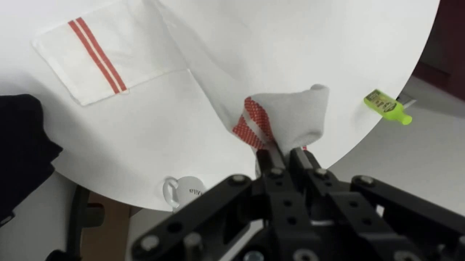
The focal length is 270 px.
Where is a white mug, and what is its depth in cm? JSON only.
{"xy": [187, 190], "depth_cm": 65.6}
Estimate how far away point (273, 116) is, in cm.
17.1
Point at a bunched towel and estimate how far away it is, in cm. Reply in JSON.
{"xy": [299, 112], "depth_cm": 16.7}
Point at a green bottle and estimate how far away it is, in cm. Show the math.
Position in the image: (386, 105)
Opposite edges: (368, 94), (410, 122)
Apparent span = √((410 - 368)² + (122 - 94)²) = 50 px
True span ≈ 11.6 cm
Distance = focal length × true span / apparent span = 270 × 11.6 / 50 = 62.6 cm
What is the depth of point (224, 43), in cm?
51.1
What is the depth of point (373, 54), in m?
0.59
